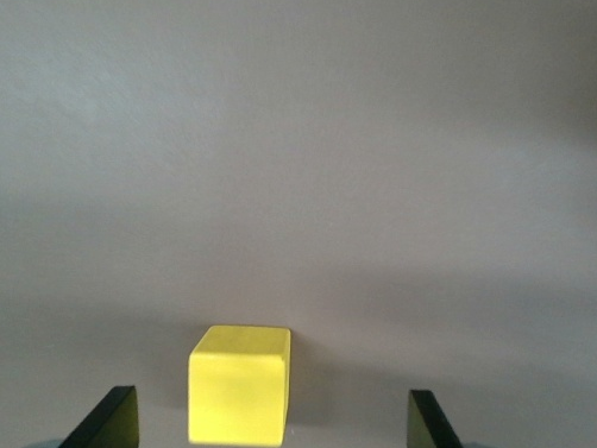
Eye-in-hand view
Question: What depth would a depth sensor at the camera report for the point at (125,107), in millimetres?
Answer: 270

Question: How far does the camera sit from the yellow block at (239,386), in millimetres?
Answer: 233

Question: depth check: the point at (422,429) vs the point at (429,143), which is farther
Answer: point at (429,143)

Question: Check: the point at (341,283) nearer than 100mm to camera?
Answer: No.

